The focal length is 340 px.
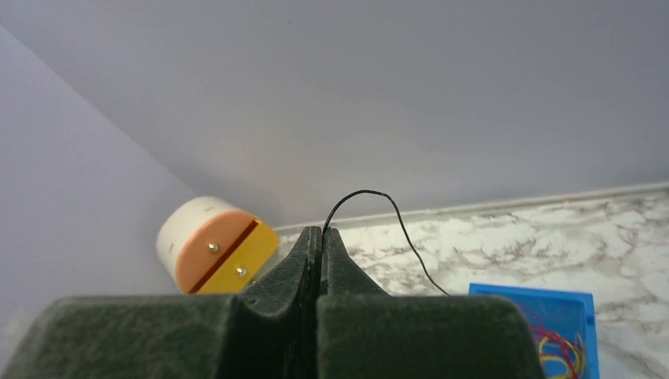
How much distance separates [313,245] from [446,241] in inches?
25.71

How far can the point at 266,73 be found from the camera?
0.620 m

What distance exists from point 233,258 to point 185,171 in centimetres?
33.0

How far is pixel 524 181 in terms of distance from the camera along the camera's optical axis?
0.671 m

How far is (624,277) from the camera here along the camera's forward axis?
526 mm

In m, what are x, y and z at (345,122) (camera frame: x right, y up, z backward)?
(0.018, 0.134, -0.668)

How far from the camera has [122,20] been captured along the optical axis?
1.967 feet

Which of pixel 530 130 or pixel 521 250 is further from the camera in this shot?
pixel 521 250

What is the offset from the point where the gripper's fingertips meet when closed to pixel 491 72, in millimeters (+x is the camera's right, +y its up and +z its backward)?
(244, 204, -376)

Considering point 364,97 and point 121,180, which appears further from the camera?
point 121,180

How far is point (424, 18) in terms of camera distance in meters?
0.486

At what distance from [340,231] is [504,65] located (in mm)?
534

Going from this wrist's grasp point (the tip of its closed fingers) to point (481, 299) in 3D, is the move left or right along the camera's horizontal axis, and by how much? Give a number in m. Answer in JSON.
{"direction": "right", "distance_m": 0.019}

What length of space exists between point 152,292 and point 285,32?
2.274ft

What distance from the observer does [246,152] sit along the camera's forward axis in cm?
80.4

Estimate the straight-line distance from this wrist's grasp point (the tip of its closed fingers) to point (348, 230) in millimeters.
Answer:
730

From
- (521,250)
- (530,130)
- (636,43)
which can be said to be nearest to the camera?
(636,43)

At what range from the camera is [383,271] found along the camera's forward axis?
74.3 cm

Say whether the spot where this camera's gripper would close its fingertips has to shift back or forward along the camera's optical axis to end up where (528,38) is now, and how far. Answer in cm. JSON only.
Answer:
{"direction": "forward", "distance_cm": 32.7}

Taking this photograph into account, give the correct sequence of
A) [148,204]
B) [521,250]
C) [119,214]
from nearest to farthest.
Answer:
[521,250], [119,214], [148,204]

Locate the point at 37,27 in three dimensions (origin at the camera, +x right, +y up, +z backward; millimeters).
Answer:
(-571, 314, -647)

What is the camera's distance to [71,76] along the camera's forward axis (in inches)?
28.86

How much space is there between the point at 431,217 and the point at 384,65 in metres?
0.371

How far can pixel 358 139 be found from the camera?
693 millimetres

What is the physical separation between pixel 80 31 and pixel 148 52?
0.135m

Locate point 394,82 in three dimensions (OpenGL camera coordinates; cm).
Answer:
(9.7, 18.5, -57.8)
